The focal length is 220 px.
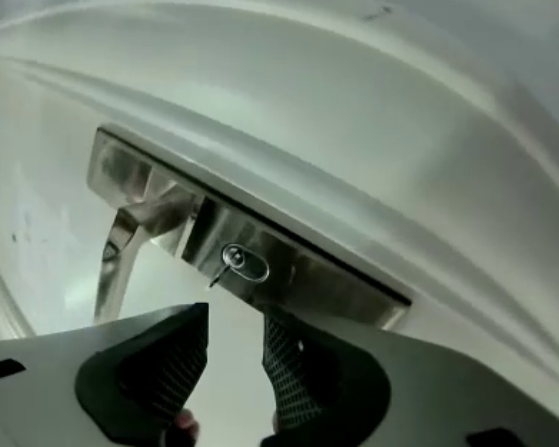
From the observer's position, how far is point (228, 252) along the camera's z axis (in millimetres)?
159

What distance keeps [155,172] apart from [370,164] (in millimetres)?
156

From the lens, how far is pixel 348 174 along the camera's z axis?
10.6 centimetres

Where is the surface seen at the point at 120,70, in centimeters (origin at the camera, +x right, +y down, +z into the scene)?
(-11.0, -11.2, 10.5)

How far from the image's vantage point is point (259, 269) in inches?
6.16

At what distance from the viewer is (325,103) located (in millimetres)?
93

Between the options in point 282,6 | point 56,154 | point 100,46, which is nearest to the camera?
point 282,6

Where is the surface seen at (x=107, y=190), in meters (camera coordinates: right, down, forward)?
(-0.177, -0.032, 0.178)

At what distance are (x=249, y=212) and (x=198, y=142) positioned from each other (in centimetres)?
6.0

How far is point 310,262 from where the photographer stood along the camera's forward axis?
14.7 centimetres

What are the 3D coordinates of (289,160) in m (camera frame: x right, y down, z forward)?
(0.006, -0.032, 0.110)

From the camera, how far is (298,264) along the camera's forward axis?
5.89 inches

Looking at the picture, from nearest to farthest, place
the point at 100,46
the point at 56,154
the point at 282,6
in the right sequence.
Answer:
the point at 282,6 → the point at 100,46 → the point at 56,154

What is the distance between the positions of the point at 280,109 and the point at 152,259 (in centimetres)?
18.7

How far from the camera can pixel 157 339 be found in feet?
0.220

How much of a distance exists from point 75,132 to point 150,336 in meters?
0.268

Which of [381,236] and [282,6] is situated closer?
[282,6]

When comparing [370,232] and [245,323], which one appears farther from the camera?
[245,323]

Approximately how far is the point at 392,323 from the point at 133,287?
25.6 centimetres

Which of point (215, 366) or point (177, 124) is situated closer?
point (177, 124)

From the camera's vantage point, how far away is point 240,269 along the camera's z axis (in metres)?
0.160

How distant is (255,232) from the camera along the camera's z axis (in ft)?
0.495

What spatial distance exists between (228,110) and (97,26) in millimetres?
141
